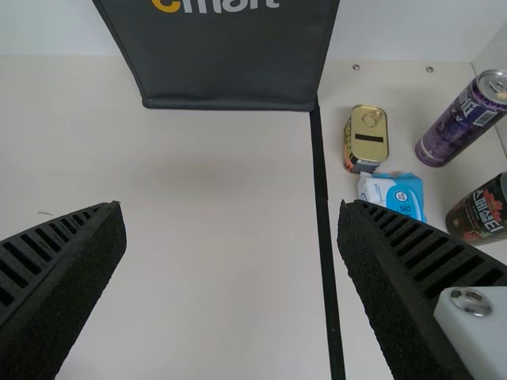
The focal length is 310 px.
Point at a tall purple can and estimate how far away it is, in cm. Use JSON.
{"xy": [479, 106], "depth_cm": 38.1}
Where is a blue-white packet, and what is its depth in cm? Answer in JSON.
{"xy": [398, 193], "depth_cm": 42.3}
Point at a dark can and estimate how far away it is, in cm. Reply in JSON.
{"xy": [478, 219], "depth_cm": 39.5}
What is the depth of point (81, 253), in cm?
8.3
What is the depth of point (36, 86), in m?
0.557
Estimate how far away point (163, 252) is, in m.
0.436
